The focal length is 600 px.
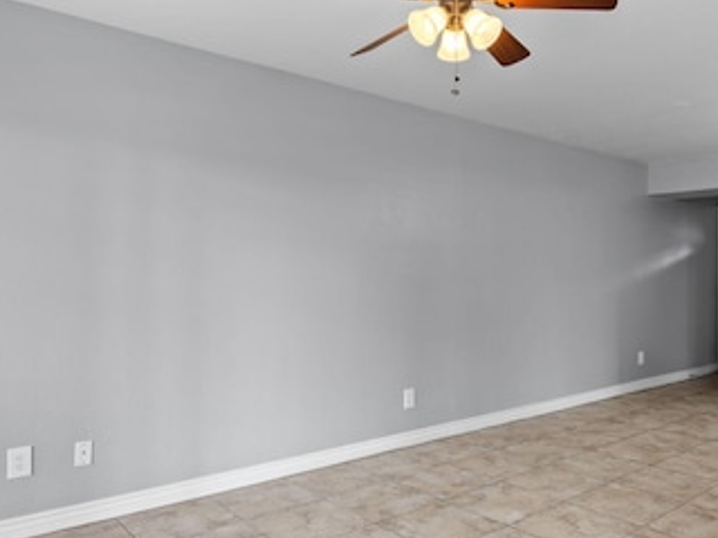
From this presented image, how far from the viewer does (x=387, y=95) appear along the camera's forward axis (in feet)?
13.7

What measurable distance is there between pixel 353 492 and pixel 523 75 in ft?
8.76

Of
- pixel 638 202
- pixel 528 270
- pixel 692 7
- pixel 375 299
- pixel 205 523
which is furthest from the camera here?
pixel 638 202

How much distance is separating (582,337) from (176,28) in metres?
4.13

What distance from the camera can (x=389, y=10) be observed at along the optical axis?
2862 millimetres

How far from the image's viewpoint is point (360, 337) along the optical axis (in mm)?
4035

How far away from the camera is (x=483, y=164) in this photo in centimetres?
476

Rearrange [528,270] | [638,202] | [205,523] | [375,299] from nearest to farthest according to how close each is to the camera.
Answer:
[205,523], [375,299], [528,270], [638,202]

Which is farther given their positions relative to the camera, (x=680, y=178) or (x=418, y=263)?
(x=680, y=178)

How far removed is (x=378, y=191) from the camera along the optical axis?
415cm

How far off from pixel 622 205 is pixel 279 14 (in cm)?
419

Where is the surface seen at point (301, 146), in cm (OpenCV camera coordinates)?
(-32, -74, 386)

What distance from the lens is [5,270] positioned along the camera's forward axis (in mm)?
3009

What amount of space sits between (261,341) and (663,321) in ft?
15.3

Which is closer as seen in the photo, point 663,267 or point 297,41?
point 297,41

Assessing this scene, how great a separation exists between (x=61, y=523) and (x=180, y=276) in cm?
131

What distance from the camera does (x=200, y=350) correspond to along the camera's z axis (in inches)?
137

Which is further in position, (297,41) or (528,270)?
(528,270)

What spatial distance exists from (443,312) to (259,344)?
145cm

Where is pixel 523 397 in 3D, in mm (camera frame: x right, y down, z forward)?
(1437, 1115, 4959)

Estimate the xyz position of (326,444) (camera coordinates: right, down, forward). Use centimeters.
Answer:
(-18, 114, 388)

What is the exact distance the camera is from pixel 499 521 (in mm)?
2862

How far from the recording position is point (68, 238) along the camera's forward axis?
3.15 metres
